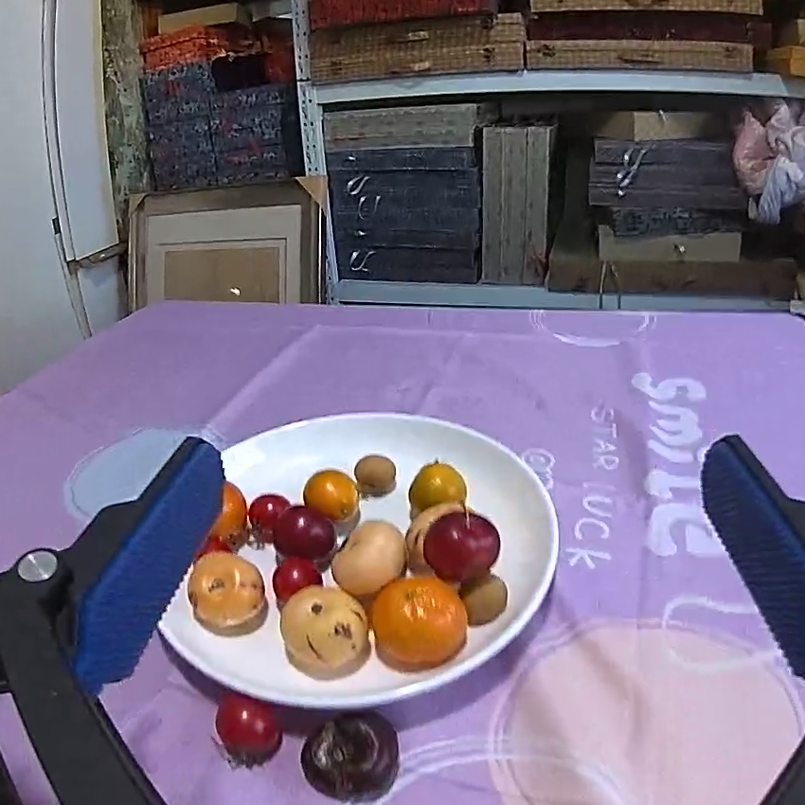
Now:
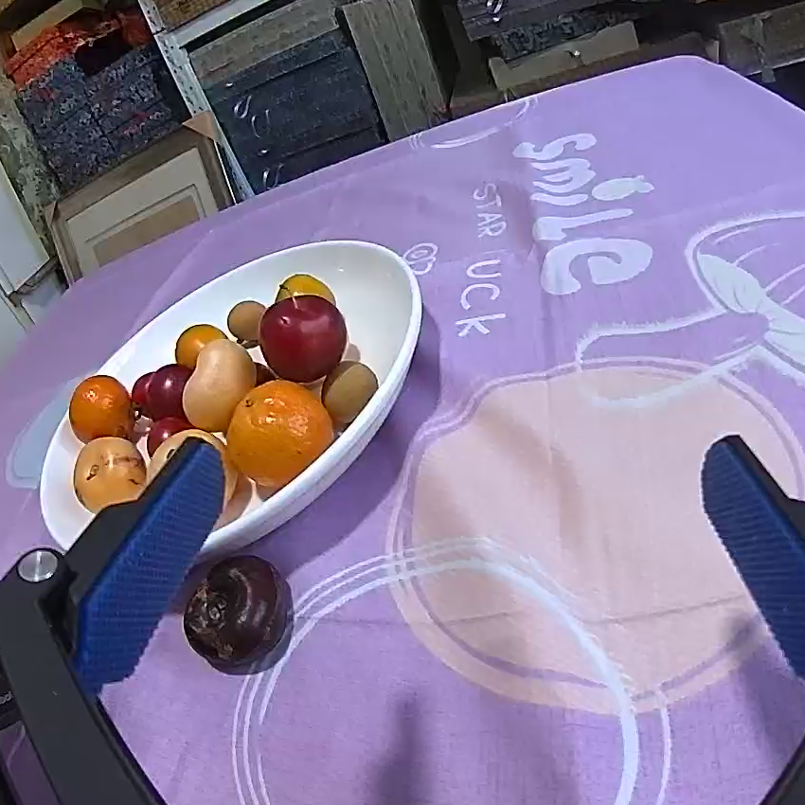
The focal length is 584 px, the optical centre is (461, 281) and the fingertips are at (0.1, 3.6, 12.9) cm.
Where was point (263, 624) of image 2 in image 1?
[383, 773]
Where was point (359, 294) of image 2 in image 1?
[494, 500]
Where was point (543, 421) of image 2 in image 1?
[630, 663]
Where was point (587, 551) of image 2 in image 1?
[646, 767]
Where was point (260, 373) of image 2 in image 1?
[409, 558]
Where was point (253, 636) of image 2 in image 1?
[372, 780]
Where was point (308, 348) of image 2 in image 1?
[469, 563]
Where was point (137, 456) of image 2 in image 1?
[261, 583]
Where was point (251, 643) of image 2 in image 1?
[368, 785]
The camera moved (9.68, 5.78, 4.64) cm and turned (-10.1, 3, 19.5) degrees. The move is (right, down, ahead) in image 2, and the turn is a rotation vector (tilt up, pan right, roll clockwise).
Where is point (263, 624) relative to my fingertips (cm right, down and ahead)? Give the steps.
Same point in image 1: (383, 773)
Lens distortion: too large to triangulate
Depth by eye ≈ 17.6 cm
Right of the camera ≈ -7.2 cm
Down from the camera ≈ 12.5 cm
Offset = (right, down, depth) - fingertips = (-7.2, 12.5, 17.6) - (0.1, 3.6, 12.9) = (-7.3, 8.9, 4.7) cm
Would the fingertips close on that exact spot? no
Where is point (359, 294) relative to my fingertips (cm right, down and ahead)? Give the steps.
Same point in image 1: (494, 500)
Lens distortion: small
Corrected for the turn = (494, 500) rotated by (10.1, -3, -19.5) degrees = (514, 373)
Parallax in x = 514 - 359 = 155 px
Pixels from centre = 514 - 461 = 53 px
Depth = (focal length × move right - pixels from centre × move ahead) / parallax = (584 × 9.68 - 53 × 4.64) / 155 = (5653.12 - 245.92) / 155 = 5407.2 / 155 = 34.9 cm
Right of the camera = (x - centre x) × depth / focal length = (359 - 461) × 34.9 / 584 = -6.1 cm
Down from the camera = (y - centre y) × depth / focal length = (294 - 281) × 34.9 / 584 = 0.8 cm
Offset = (right, down, depth) - fingertips = (-6.1, 0.8, 34.9) - (0.1, 3.6, 12.9) = (-6.2, -2.8, 22.0) cm
Would the fingertips close on that exact spot? no
